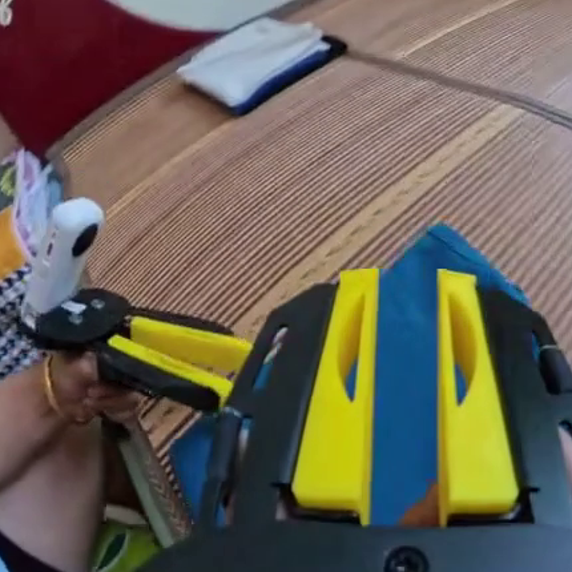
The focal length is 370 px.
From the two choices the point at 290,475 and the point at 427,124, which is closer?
the point at 290,475

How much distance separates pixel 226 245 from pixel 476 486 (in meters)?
0.502

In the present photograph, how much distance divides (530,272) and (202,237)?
453 millimetres

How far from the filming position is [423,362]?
299mm

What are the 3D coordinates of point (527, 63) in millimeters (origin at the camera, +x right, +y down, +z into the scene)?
(420, -428, 516)

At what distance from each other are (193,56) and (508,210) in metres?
1.052

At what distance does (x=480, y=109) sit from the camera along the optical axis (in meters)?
0.484

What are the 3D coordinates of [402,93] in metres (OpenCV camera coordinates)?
(0.190, -0.346, 0.590)

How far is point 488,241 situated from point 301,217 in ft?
0.805

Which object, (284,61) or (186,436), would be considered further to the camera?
(284,61)

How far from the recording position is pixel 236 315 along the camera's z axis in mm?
456

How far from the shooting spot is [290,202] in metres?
0.524

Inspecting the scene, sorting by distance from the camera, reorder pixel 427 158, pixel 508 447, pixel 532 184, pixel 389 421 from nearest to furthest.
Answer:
pixel 508 447 < pixel 389 421 < pixel 532 184 < pixel 427 158

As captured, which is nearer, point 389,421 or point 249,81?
point 389,421

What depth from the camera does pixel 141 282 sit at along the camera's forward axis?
583 mm

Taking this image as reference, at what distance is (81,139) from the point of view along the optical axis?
1.036m

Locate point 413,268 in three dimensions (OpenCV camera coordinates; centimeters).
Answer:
(12.0, -1.8, 33.9)

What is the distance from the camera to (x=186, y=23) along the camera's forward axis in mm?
971

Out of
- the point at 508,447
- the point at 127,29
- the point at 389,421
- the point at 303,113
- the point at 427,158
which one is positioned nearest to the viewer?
the point at 508,447

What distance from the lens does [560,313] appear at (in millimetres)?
286

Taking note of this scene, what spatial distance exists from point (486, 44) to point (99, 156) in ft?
3.279

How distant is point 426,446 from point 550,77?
0.632 m

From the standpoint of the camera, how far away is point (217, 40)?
1.039 metres
